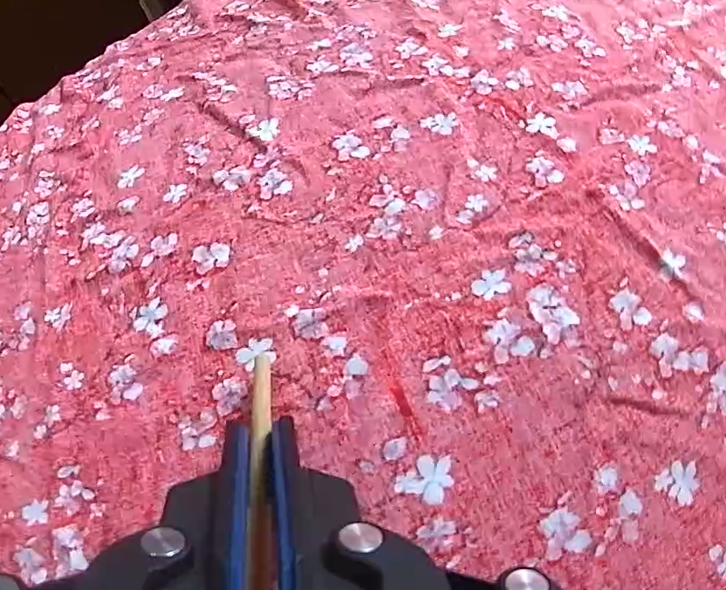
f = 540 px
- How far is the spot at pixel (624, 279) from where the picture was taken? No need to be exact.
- 14 cm
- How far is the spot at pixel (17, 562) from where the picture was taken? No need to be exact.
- 11 cm
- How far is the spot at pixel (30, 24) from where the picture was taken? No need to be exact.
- 95 cm
